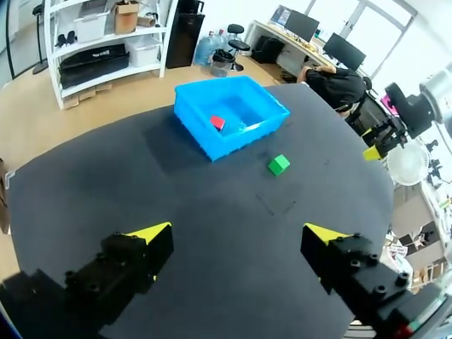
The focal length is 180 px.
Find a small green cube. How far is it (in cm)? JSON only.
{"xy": [278, 164], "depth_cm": 36.4}
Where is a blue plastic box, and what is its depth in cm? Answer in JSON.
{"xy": [250, 110], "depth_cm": 48.1}
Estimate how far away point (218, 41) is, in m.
1.875
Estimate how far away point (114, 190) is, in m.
0.244
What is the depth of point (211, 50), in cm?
186.0
